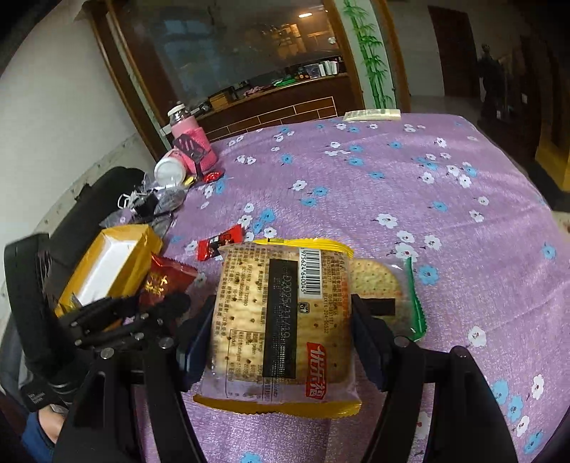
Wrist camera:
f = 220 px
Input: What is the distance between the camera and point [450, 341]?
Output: About 11.6 cm.
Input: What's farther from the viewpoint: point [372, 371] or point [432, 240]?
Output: Point [432, 240].
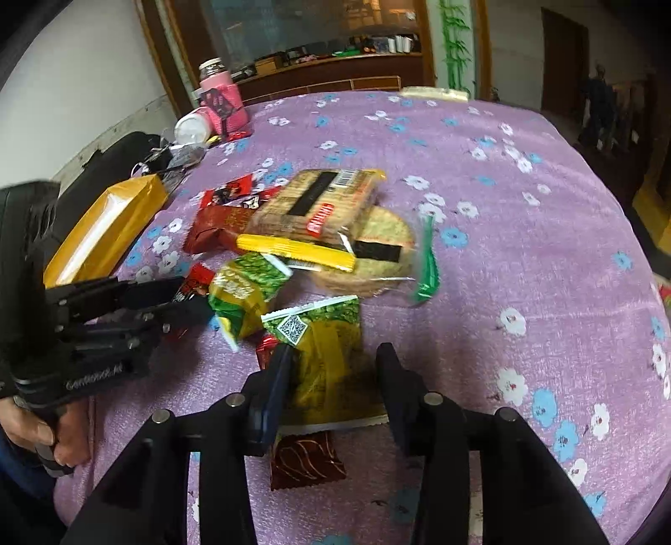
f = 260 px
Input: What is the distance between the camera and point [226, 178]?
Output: About 29.7 cm.
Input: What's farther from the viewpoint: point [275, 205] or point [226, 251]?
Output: Point [226, 251].
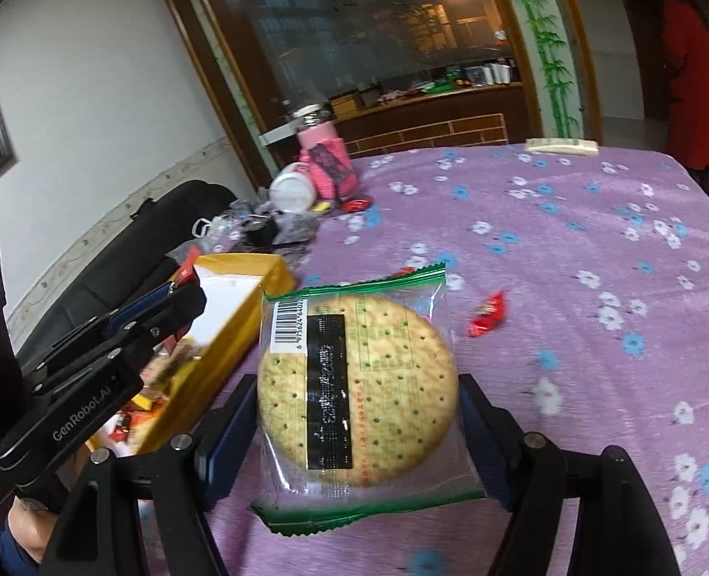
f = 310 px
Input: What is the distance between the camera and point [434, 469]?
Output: About 8.7 cm.
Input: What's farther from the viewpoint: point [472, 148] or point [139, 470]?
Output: Point [472, 148].
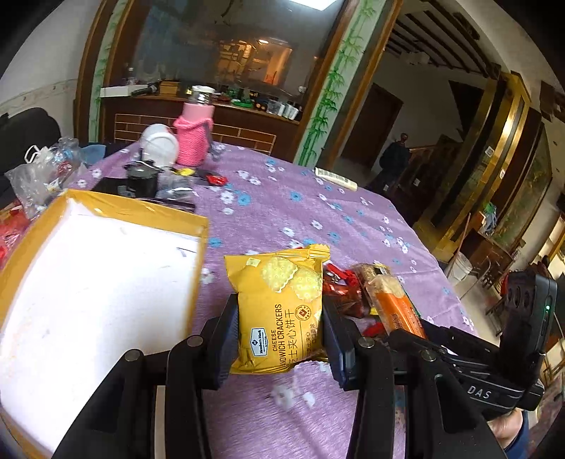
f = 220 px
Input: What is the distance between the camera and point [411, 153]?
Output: About 262.1 cm.
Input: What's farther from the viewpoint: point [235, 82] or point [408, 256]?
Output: Point [235, 82].
